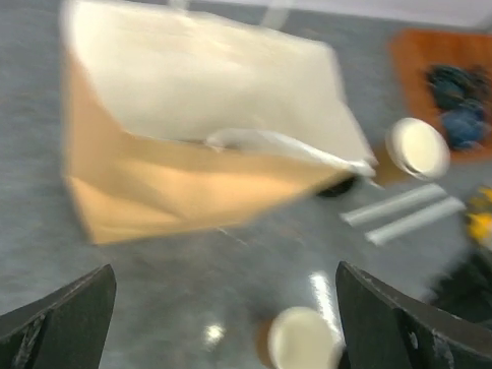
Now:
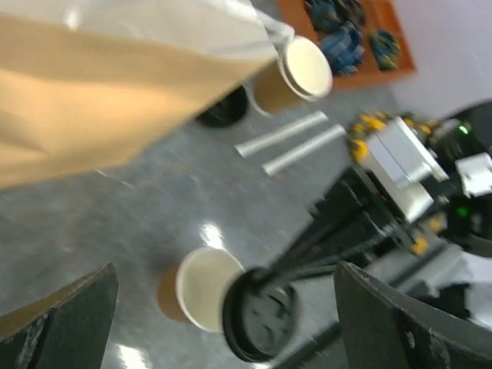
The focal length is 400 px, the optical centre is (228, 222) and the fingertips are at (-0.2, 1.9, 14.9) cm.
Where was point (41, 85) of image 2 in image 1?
[185, 175]
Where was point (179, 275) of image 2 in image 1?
[273, 327]
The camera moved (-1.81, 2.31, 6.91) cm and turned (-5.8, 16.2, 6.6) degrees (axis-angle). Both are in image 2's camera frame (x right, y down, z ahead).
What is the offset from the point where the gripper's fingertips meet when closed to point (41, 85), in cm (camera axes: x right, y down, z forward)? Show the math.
Match in image 1: (185, 175)
Lens distortion: small
With the camera's turn undone = (185, 175) rotated by (5.8, -16.2, -6.6) degrees = (54, 141)
Shift in y = 141 - 85 = 56 px
Pixels from centre = 141 - 222 = -81 px
Depth = (focal length × move down - pixels from centre × move ahead) / shift = (400 × 2.31 - (-81) × 6.91) / 56 = (924 - (-559.71)) / 56 = 1483.71 / 56 = 26.5 cm
Right of the camera ≈ -12.5 cm
Down from the camera ≈ -9.2 cm
Offset = (right, down, depth) - fingertips = (-12.5, -9.2, 26.5) - (-0.2, 1.9, 14.9) = (-12.3, -11.1, 11.6) cm
Between the fingers? no
